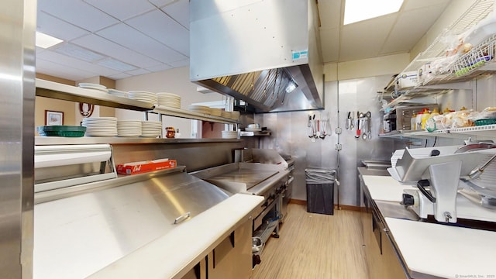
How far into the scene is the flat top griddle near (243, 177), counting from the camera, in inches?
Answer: ~98.1 in
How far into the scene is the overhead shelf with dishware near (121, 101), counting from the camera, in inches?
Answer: ~63.4 in
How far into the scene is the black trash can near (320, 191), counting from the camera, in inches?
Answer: ~135.5 in
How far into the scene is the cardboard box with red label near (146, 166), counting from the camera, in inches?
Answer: ~67.8 in
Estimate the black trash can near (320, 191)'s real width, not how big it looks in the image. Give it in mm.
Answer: ~373 mm
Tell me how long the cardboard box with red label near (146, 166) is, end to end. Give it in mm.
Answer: ~416 mm
